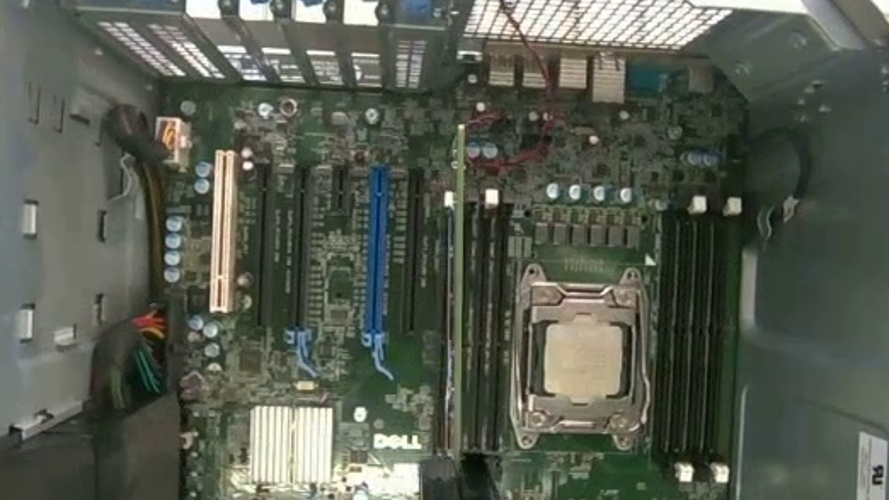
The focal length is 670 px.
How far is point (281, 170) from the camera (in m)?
0.368
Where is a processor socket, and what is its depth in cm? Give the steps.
Pixel: (581, 381)
Edge pixels: (579, 284), (579, 432)
Span in the image = 432 − 284 = 148 px
Actual span ≈ 8.3 cm
Distance from the camera = focal length × actual span / span in the image = 670 × 8.3 / 148 = 37.6 cm
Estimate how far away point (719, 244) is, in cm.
37.8
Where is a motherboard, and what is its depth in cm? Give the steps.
Pixel: (479, 267)
Edge pixels: (172, 322), (732, 310)
Span in the image = √((732 − 172)² + (322 − 310)²) = 560 px
Actual span ≈ 31.0 cm
Distance from the camera = focal length × actual span / span in the image = 670 × 31.0 / 560 = 37.1 cm
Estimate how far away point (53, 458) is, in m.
0.238
